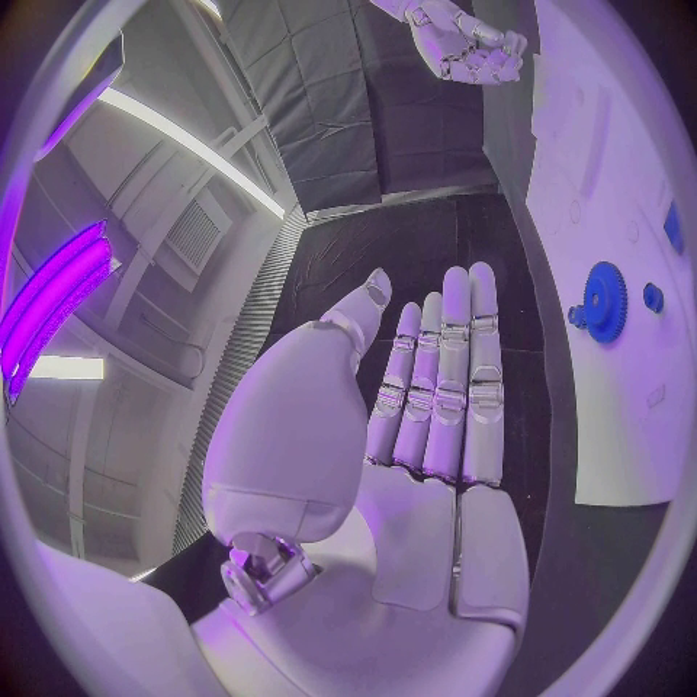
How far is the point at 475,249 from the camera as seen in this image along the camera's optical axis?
2.491 feet

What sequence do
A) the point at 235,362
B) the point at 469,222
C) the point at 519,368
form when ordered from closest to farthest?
the point at 519,368
the point at 469,222
the point at 235,362

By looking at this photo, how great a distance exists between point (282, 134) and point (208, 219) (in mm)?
1203

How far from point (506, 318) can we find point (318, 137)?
113.3 centimetres

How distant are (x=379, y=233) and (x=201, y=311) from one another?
72.12 inches

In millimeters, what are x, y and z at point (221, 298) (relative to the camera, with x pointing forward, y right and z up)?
(1713, -1311, 414)

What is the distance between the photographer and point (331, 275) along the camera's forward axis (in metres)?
1.108

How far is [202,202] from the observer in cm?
135.9

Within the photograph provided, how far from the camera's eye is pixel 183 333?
64.02 inches

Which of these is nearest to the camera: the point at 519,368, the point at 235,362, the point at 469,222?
the point at 519,368

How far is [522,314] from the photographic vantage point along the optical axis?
599 mm

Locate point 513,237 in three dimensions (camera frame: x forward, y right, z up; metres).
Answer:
(0.688, 0.748, 0.420)

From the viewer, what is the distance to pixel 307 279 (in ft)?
3.923

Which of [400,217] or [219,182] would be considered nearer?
[400,217]

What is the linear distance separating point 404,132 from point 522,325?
0.909m

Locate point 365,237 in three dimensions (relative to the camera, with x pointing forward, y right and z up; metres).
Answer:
(1.084, 0.075, 0.524)

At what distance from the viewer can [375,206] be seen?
1142 mm

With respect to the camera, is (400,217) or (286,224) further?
(286,224)

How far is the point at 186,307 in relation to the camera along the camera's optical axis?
1.620 m

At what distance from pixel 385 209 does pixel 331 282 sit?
19.62 inches

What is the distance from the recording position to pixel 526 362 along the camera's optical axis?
55.0cm

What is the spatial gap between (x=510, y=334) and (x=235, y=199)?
250.4cm
